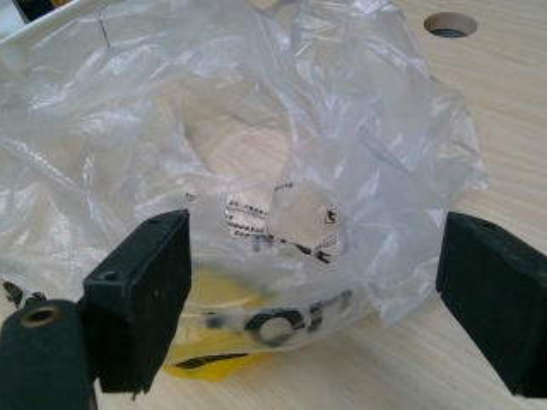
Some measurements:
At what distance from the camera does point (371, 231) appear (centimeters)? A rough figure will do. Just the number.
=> 15
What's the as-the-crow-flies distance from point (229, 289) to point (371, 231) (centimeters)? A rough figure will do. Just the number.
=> 7
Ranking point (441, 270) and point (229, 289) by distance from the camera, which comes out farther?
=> point (229, 289)
